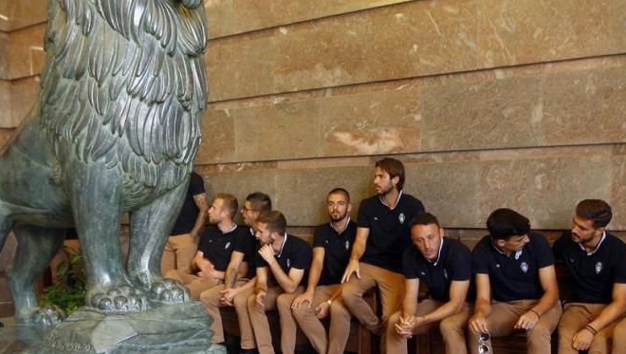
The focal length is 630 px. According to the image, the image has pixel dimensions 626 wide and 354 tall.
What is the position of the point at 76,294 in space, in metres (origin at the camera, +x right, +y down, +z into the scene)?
(-1.82, 0.90, 4.80)

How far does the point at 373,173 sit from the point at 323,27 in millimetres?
1243

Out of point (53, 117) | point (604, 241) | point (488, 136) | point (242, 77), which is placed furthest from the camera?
point (242, 77)

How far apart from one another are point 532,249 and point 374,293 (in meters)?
1.09

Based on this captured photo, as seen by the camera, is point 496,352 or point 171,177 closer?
point 171,177

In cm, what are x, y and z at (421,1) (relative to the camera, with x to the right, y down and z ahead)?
(79, -128, 467)

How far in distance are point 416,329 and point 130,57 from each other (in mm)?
2669

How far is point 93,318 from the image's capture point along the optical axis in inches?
70.6

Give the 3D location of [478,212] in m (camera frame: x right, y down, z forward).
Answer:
(1.15, 0.25, 4.46)

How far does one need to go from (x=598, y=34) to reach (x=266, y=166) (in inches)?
107

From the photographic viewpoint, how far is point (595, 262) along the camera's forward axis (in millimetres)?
3664

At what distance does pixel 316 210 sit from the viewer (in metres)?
5.16

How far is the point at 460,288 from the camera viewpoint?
379cm

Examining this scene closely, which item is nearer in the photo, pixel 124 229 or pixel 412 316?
pixel 412 316

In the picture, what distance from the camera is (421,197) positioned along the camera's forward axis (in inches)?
184

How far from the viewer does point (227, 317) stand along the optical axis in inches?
191

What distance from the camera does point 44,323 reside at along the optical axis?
88.1 inches

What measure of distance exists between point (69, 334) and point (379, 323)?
2.74m

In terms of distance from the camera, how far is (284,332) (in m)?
4.38

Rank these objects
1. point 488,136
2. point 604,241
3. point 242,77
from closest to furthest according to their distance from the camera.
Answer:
1. point 604,241
2. point 488,136
3. point 242,77

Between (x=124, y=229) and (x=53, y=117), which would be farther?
(x=124, y=229)

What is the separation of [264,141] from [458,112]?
171cm

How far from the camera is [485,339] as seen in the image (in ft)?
11.7
